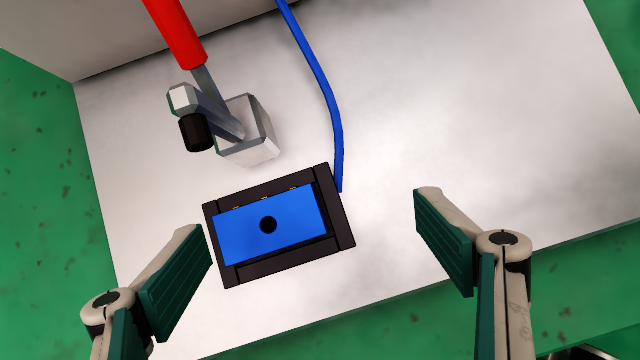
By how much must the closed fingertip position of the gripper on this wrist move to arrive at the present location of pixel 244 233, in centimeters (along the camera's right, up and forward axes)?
(-5.1, -1.2, 8.5)

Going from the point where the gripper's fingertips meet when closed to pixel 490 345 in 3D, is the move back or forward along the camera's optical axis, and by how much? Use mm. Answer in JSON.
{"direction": "back", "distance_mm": 93}

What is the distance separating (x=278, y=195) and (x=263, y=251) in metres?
0.043

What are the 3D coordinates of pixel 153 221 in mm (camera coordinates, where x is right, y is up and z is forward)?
(-151, -38, 311)

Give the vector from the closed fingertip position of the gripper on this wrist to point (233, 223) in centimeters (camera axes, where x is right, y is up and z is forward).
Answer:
(-5.9, -0.5, 8.6)

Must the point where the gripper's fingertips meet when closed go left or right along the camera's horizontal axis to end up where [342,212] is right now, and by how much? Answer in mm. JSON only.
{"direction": "right", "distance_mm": 24}

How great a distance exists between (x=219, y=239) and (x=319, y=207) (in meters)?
0.078

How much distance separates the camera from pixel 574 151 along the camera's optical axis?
0.941 ft

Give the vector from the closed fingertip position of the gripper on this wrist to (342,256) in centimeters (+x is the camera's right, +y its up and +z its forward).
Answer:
(2.4, -3.7, 12.2)

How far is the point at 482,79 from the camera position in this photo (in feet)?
0.989

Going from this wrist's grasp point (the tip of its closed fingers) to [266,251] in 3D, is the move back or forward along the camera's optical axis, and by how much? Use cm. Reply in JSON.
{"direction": "forward", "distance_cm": 8.1}

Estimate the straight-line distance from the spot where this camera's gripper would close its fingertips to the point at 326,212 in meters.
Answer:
0.117

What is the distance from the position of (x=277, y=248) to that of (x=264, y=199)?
0.123ft

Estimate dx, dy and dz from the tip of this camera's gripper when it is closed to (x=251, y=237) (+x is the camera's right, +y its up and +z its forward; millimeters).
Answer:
(-46, -15, 84)

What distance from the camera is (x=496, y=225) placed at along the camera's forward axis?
28.5cm

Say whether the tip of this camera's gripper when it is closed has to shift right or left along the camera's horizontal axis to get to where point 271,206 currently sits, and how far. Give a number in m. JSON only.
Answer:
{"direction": "left", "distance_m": 0.031}

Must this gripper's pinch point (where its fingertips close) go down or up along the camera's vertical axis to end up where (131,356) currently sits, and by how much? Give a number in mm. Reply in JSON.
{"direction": "down", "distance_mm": 26}

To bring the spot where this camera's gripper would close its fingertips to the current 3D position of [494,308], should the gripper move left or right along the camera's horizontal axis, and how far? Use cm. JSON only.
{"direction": "right", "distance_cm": 5.0}

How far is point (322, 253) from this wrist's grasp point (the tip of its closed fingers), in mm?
111

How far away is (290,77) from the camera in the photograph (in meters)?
0.317
